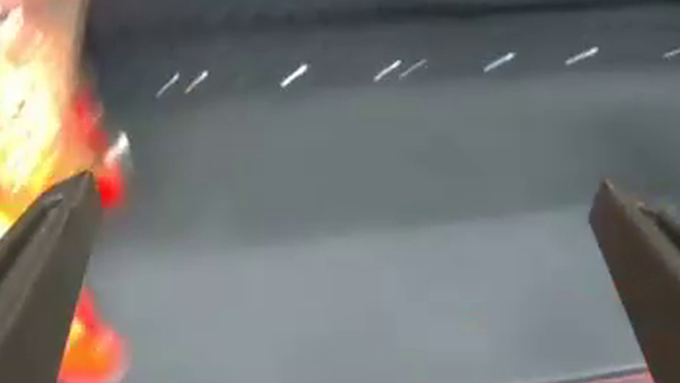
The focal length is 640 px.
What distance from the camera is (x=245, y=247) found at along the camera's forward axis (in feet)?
1.12

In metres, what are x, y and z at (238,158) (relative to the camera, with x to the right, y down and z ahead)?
(-0.067, -0.021, 0.412)

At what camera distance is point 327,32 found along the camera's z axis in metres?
0.49

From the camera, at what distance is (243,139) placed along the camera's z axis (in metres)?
0.43

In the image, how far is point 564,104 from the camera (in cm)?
50.4

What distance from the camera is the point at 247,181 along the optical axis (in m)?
0.39

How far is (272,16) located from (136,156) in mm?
148

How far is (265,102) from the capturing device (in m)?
0.47

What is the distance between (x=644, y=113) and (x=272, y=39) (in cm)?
28.8

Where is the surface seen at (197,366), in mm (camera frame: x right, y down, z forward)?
(-65, 79, 280)

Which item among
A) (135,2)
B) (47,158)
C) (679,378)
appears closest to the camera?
(679,378)

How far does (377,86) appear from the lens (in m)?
0.50

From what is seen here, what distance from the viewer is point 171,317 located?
30.0 centimetres

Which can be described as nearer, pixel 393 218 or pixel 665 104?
pixel 393 218

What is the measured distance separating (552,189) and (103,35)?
321 millimetres

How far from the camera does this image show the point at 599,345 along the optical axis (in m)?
0.31

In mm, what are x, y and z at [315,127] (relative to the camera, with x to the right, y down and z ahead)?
(-18, -44, 449)

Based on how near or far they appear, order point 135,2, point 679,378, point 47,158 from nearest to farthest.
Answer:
point 679,378 < point 47,158 < point 135,2

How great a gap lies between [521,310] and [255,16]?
11.13 inches

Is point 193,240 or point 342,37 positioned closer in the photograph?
point 193,240

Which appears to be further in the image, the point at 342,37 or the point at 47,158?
the point at 342,37

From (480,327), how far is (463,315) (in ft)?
0.03

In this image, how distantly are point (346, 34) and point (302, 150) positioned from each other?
0.12 meters
